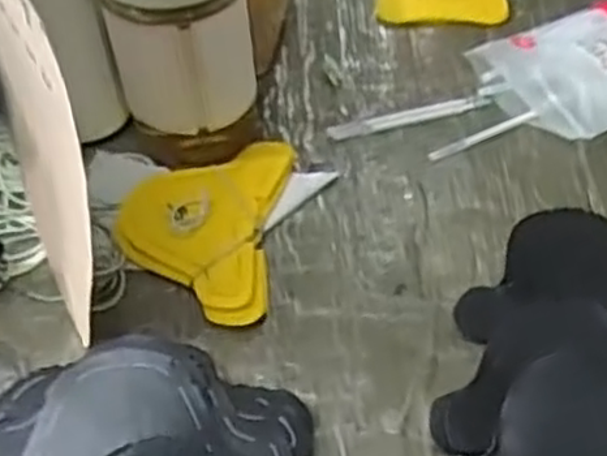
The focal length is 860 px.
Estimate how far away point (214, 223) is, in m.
0.505
